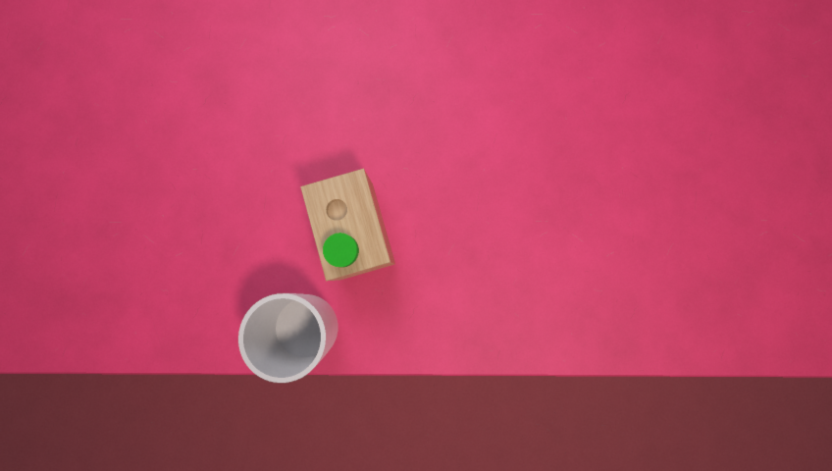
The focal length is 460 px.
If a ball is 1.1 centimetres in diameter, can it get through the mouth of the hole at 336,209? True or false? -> True.
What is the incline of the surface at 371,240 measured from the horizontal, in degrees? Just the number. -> 0
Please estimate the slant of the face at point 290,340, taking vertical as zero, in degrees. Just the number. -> 90
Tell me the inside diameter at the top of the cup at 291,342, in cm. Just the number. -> 7.4
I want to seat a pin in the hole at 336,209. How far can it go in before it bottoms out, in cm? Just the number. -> 0.9
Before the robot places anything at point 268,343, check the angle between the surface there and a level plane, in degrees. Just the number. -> 87
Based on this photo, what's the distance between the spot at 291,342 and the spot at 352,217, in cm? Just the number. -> 17.2
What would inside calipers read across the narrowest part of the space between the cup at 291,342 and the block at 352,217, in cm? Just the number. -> 2.5
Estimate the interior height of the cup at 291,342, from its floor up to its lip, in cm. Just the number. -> 8.3
